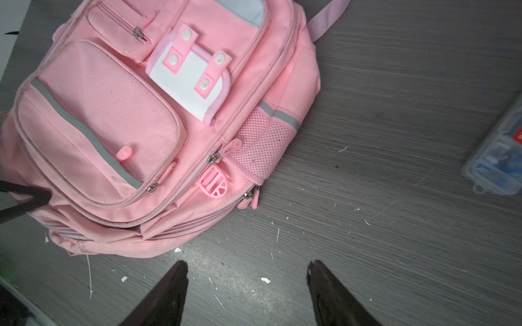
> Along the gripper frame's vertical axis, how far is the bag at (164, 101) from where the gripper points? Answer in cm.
4.9 up
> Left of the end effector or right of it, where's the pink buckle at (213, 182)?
left
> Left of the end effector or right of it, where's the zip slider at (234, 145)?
left
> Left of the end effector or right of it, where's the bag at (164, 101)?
left
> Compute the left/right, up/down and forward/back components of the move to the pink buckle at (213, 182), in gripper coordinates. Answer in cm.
4.4 left, 3.2 down, 13.0 forward
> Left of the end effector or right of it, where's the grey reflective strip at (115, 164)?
left
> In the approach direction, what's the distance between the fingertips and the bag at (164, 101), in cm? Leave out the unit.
18.3
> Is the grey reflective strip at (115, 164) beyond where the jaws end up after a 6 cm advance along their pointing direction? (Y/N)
Y
